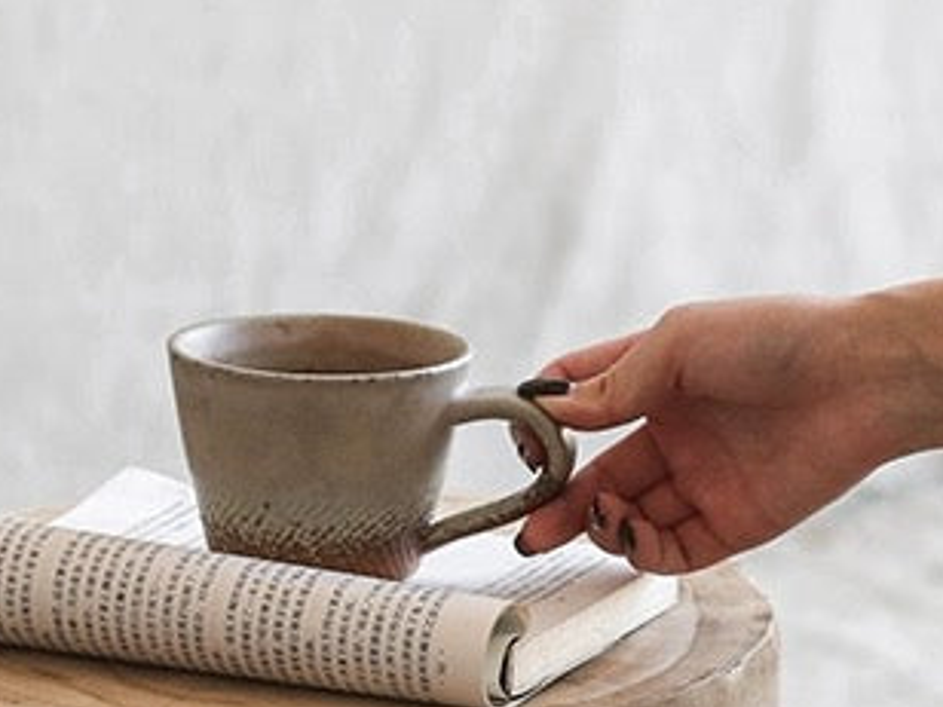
**Question:** Report the depth value at the open book.
**Answer:** 1.73 m

**Question:** Compute the norm of the vector from the open book at 270,604 to the speckled glazed mug at 341,439.
**Answer:** 0.09 m

**Question:** The length of the speckled glazed mug at 341,439 is what?
**Answer:** 0.12 m

